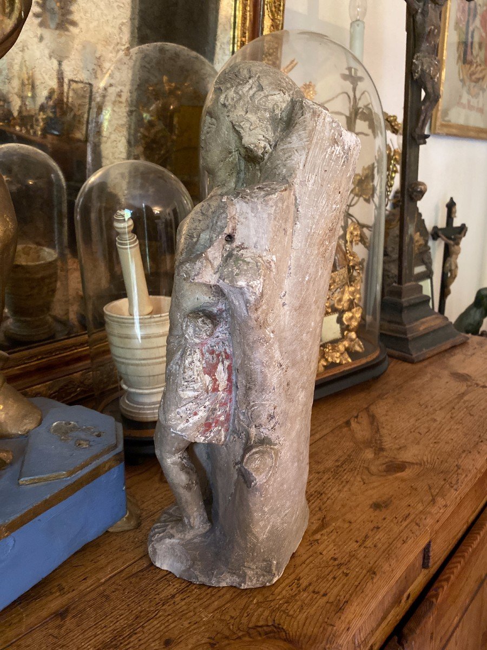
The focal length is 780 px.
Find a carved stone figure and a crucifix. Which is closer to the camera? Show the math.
Carved stone figure: at (250, 331), depth ≈ 54.6 cm
Crucifix: at (449, 251), depth ≈ 153.2 cm
Comparison: 54.6 < 153.2
Closer to the camera: carved stone figure
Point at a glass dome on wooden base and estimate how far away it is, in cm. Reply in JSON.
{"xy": [363, 204], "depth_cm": 95.3}
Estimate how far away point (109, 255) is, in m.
0.810
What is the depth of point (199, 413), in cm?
56.7
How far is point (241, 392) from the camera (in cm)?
56.9
